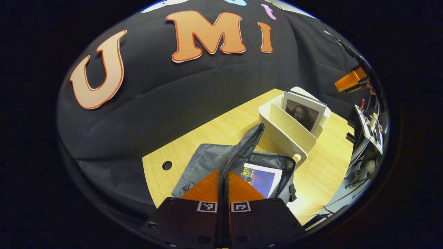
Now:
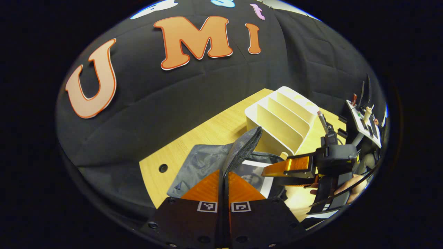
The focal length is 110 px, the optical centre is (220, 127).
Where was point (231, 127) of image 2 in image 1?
[241, 125]
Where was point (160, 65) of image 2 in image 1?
[171, 57]
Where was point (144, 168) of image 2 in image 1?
[147, 165]
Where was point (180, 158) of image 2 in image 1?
[186, 156]
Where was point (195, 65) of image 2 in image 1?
[207, 59]
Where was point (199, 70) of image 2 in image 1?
[211, 65]
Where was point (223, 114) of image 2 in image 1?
[233, 112]
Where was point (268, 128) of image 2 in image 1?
[281, 128]
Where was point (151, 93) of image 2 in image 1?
[159, 86]
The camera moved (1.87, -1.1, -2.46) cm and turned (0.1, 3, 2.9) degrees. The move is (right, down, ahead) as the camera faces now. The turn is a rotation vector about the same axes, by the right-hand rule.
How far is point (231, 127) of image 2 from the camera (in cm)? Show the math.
Match in image 1: (241, 125)
Lens distortion: small
Corrected for the turn = (241, 125) rotated by (-0.1, -3, -2.9) degrees = (235, 124)
Parallax in x = 235 - 231 = 4 px, too small to triangulate
Estimated depth ≈ 59.9 cm
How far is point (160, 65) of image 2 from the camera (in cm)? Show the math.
Match in image 1: (171, 57)
Lens distortion: too large to triangulate
Estimated depth ≈ 31.2 cm
